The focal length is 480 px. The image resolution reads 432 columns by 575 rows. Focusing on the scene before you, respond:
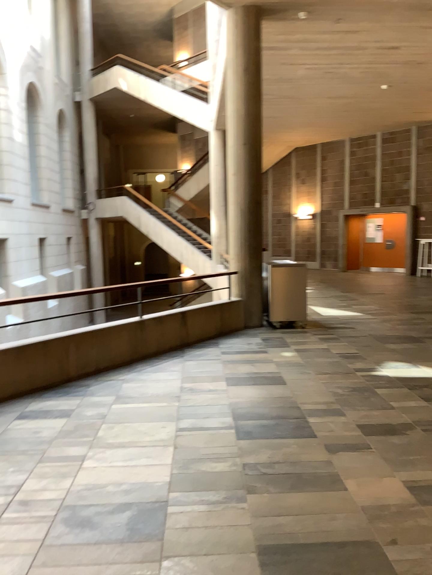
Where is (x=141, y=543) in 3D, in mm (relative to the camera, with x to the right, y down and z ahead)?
(-361, 1295, 2357)

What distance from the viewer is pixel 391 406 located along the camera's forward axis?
13.2 feet

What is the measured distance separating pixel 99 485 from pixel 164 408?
4.12 ft

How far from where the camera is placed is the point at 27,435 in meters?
3.63

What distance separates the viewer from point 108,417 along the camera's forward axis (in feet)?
12.9

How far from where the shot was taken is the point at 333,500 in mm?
2664

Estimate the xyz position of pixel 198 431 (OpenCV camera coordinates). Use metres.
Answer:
(-0.13, 1.14, 3.63)

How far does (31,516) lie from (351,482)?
5.96ft

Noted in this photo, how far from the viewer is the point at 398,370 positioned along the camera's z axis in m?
4.95

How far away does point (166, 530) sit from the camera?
2455mm

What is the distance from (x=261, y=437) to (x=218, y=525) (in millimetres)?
1067

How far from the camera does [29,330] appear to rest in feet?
15.6

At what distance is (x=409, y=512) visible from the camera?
2541 mm

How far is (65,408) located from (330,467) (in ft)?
7.62

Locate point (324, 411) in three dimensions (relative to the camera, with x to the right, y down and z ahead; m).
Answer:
(0.90, 1.08, 3.97)

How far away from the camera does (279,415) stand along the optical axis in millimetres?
3902
